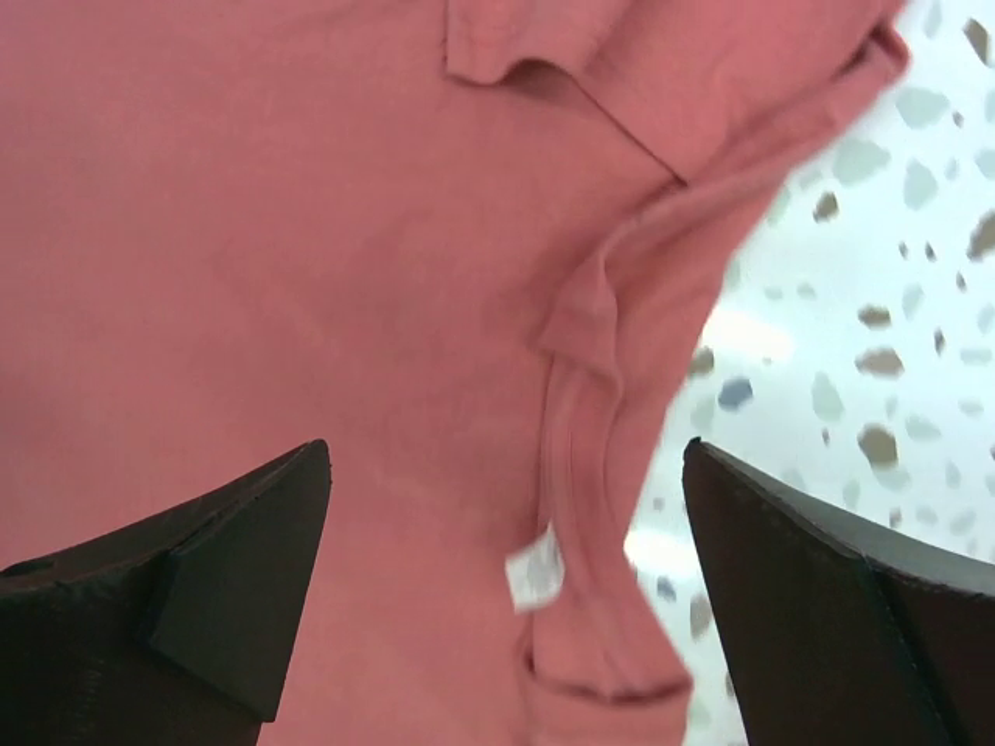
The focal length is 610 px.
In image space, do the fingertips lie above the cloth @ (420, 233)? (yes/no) no
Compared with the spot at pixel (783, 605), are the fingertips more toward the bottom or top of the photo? top
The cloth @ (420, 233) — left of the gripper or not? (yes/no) yes
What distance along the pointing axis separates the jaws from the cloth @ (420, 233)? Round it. 13 cm
